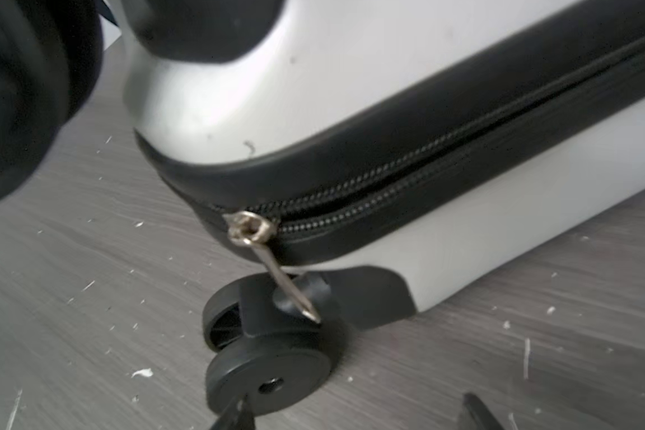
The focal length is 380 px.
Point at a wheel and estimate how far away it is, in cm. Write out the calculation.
Position in the image: (271, 369)
Edges: (205, 379), (332, 369)
Apparent size = sqrt((332 - 205)**2 + (379 - 369)**2) = 127 px
True size ~ 5.6 cm
Distance = focal length * true size / apparent size = 380 * 5.6 / 127 = 16.8 cm
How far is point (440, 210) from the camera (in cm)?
11.6
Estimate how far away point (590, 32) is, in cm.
8.7
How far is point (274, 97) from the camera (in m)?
0.077
